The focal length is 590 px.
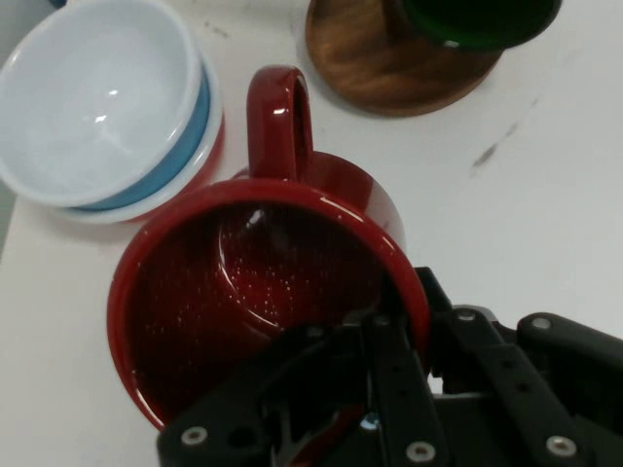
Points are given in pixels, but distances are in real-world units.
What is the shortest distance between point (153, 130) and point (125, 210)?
0.239ft

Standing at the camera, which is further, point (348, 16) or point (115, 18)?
point (348, 16)

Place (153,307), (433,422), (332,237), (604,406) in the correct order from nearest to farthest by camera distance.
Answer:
(433,422), (604,406), (153,307), (332,237)

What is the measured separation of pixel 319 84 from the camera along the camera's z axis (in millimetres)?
419

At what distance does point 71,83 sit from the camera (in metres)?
0.397

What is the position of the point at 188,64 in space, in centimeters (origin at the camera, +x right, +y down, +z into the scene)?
(-7.0, -9.5, 33.5)

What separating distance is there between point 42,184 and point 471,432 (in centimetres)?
33.3

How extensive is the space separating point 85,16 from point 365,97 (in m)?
0.184

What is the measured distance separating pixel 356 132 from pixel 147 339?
0.255 meters

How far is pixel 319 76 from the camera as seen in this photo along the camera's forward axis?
42.0 cm

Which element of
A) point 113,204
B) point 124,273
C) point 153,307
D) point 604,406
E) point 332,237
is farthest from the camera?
point 113,204

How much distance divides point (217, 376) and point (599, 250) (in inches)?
9.95

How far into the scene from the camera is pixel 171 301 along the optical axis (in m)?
0.201

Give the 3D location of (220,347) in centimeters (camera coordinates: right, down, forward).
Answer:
(-3.3, 4.2, 21.5)

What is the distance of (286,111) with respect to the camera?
0.159m

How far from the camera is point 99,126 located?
40.7 centimetres

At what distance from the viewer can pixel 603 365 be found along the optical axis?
13.0 centimetres

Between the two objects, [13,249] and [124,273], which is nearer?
[124,273]

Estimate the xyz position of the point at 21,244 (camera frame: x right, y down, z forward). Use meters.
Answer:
(-0.212, 0.009, 0.434)

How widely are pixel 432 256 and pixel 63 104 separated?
264mm

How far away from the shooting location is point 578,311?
0.345m

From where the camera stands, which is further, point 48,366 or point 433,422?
point 48,366

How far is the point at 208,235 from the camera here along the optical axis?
217 millimetres
